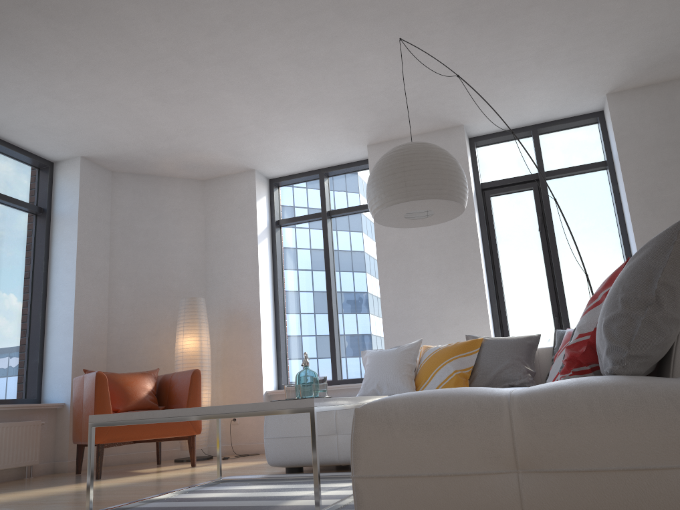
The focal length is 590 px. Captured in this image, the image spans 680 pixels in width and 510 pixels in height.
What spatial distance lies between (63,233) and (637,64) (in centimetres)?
544

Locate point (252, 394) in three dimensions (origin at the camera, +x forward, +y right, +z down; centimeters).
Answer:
(601, -89, 141)

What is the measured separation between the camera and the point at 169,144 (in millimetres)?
5809

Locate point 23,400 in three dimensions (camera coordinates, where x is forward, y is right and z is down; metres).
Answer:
(5.29, -2.82, 1.30)

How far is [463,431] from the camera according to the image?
1.44 m

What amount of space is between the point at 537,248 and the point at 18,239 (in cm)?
500

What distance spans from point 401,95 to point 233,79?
1.46m

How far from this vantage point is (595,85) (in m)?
5.26

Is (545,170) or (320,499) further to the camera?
(545,170)

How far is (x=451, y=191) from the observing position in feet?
10.7

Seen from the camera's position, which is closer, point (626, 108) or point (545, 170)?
point (626, 108)

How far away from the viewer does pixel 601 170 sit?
576 cm

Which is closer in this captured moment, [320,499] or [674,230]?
[674,230]

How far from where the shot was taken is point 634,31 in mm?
4499

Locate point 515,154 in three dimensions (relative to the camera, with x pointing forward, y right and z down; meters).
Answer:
(6.07, 1.80, -1.03)

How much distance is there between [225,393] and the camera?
6117 millimetres

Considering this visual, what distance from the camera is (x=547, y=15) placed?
13.9ft

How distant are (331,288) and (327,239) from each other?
543 millimetres

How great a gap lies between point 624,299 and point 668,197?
12.9ft

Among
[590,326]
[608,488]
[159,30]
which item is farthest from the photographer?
[159,30]

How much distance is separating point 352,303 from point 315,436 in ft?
13.4

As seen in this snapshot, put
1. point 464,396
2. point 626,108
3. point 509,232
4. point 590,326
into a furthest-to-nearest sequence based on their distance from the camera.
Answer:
1. point 509,232
2. point 626,108
3. point 590,326
4. point 464,396

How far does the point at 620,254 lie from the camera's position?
554cm
